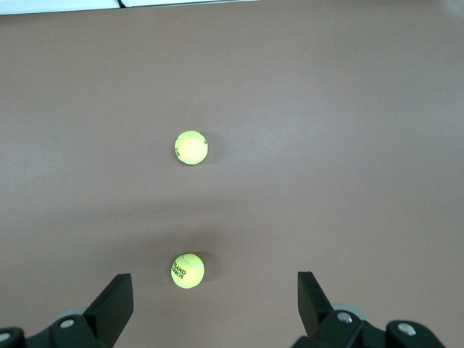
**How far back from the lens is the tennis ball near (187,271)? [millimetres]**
549 millimetres.

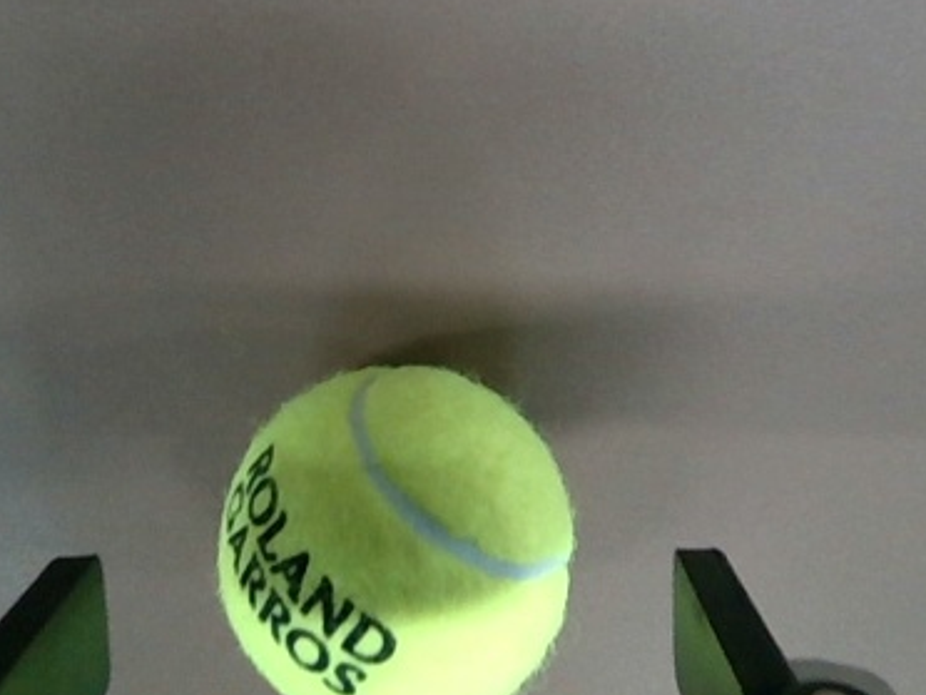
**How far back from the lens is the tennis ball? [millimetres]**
160 millimetres.

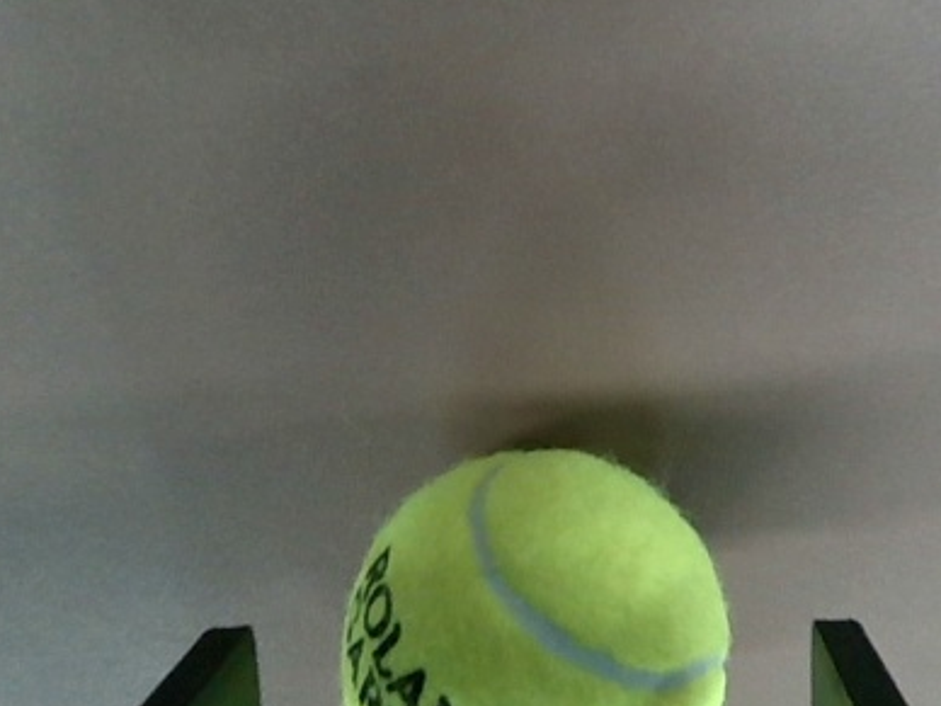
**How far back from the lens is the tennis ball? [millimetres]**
140 millimetres.

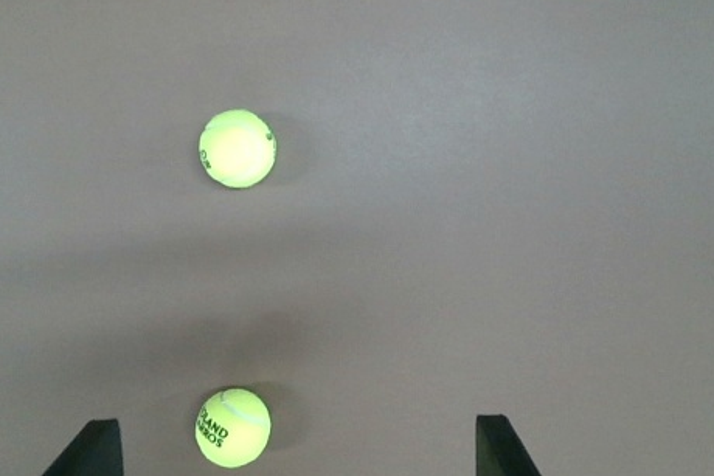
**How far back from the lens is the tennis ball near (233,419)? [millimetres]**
523 millimetres.

